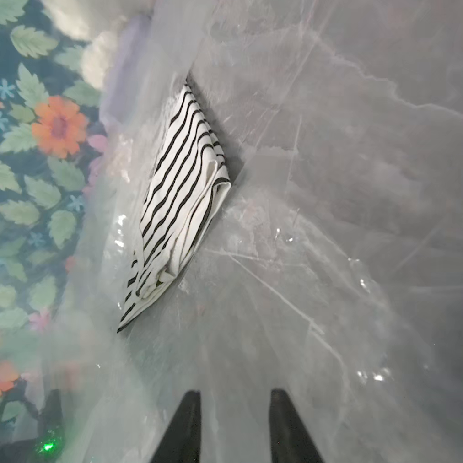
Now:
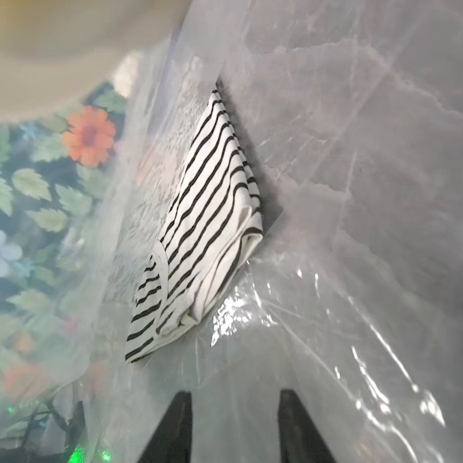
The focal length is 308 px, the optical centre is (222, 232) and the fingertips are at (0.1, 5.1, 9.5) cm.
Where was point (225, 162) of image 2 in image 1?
[193, 132]
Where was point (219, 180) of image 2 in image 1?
[188, 150]
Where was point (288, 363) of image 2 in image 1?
[248, 299]
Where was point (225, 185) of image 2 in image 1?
[193, 153]
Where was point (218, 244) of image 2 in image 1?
[189, 203]
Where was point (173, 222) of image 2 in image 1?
[145, 199]
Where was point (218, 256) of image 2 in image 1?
[191, 212]
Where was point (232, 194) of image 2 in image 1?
[200, 156]
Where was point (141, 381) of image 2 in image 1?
[126, 347]
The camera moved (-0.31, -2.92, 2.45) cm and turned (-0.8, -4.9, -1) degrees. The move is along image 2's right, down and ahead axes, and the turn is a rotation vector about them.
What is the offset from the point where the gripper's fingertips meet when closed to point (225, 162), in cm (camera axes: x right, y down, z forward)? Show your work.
Match in image 1: (193, 132)
Lens distortion: small, but non-square pixels can throw off triangulation
Estimated depth ≈ 24.8 cm
Right of the camera ≈ 0.3 cm
Down from the camera ≈ -5.3 cm
Offset = (right, down, depth) - fingertips = (0.3, -5.3, 24.8) - (0.1, 5.1, 9.5) = (0.2, -10.4, 15.3) cm
If I closed now, would that point be between the fingertips? no
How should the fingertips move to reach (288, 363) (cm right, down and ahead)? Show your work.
Match in image 1: (248, 299)
Lens distortion: small
Without the rotation = (248, 299) rotated by (0.8, 4.9, 1) degrees = (274, 296)
Parallax in y = 296 - 363 = -67 px
Pixels from centre = 296 - 232 = 64 px
Depth = (focal length * move down - pixels from centre * move ahead) / parallax = (308 * (-2.92) - 64 * 2.45) / (-67) = (-899.36 - 156.8) / (-67) = -1056.16 / (-67) = 15.8 cm
Right of the camera ≈ 3.4 cm
Down from the camera ≈ 6.3 cm
Offset = (right, down, depth) - fingertips = (3.4, 6.3, 15.8) - (0.1, 5.1, 9.5) = (3.3, 1.2, 6.3) cm
If I closed now, would that point be between the fingertips? no
